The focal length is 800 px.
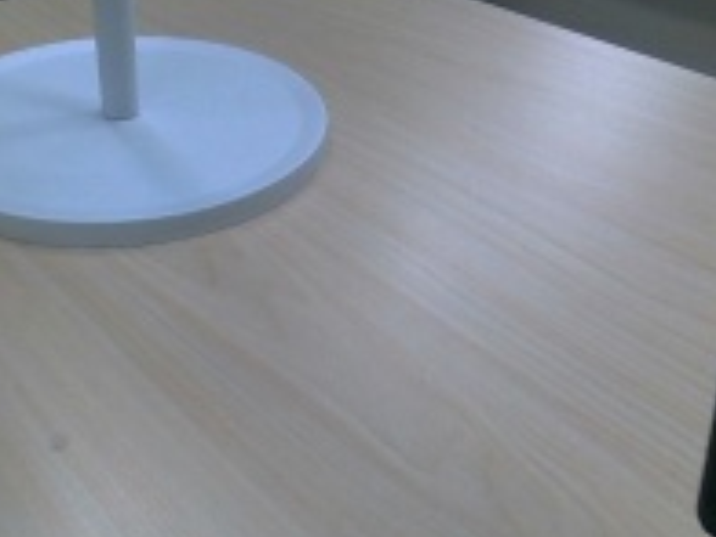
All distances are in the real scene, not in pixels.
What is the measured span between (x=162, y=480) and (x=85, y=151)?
194mm

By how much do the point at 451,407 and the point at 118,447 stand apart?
0.11m

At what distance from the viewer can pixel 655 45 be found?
4.815ft

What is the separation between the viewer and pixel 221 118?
39.6 cm

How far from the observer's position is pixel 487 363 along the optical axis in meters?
0.28

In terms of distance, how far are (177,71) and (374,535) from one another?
30.5cm

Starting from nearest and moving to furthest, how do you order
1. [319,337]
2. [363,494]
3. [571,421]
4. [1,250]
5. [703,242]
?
[363,494]
[571,421]
[319,337]
[1,250]
[703,242]

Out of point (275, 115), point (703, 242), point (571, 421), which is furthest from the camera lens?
point (275, 115)

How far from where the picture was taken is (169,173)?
0.35 metres

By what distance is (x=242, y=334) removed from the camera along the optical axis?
283 millimetres

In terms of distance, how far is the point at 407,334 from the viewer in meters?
0.29

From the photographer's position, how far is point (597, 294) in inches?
12.71

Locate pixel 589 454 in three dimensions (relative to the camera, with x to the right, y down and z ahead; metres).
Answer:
(0.070, 0.058, 0.253)

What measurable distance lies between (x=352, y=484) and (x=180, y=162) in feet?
0.62

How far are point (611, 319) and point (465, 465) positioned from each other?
9.9cm

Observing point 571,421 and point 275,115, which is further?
point 275,115

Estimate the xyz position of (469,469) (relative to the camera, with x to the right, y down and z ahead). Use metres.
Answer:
(0.033, 0.061, 0.243)

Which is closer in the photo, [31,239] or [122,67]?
[31,239]

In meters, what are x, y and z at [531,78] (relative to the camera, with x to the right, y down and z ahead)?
(0.099, -0.110, 0.493)

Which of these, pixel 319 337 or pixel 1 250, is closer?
pixel 319 337

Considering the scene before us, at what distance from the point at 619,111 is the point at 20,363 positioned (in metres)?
0.35

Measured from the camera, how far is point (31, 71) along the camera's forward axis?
42.7 centimetres

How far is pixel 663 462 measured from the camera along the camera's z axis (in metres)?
0.26
